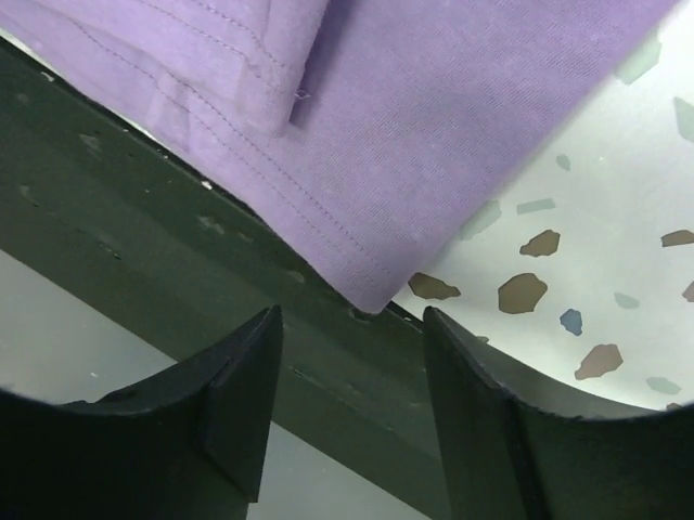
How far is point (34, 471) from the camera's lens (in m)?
0.040

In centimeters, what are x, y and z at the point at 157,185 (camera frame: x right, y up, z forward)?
(-7.6, 3.1, 16.2)

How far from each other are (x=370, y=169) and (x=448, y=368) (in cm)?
6.4

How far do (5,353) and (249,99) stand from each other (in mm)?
281

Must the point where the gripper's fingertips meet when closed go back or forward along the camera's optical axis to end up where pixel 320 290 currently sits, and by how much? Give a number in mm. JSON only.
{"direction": "forward", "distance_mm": 20}

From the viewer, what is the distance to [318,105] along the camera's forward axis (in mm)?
127

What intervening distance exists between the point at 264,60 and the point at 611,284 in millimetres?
124

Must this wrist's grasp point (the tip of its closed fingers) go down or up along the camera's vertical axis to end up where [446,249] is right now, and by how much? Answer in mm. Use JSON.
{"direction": "up", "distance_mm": 24}

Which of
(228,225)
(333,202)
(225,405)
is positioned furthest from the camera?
(228,225)

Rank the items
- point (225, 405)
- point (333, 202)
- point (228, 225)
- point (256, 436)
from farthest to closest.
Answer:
point (228, 225) > point (333, 202) > point (256, 436) > point (225, 405)

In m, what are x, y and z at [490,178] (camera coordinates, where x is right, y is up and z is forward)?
(0.040, 0.026, 0.125)

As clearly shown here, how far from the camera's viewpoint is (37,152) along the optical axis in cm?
16.9

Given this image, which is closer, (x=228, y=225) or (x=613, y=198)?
(x=613, y=198)

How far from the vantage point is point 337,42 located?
0.379 feet

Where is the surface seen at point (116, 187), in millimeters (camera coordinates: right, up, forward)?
(-95, 31, 168)

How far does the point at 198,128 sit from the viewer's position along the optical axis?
0.141 m

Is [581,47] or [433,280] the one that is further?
[433,280]

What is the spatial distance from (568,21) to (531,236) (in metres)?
0.059

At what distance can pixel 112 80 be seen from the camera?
143 millimetres

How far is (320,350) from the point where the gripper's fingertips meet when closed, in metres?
0.045

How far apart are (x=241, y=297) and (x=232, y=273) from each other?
0.012 metres

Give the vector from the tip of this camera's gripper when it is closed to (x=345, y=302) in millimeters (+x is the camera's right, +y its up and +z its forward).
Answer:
(-3, 4, 20)

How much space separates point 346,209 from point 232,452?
81 millimetres

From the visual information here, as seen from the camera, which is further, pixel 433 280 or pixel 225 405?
pixel 433 280

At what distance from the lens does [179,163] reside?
0.508ft

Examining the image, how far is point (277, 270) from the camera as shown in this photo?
0.556 ft

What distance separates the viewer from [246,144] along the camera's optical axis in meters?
0.140
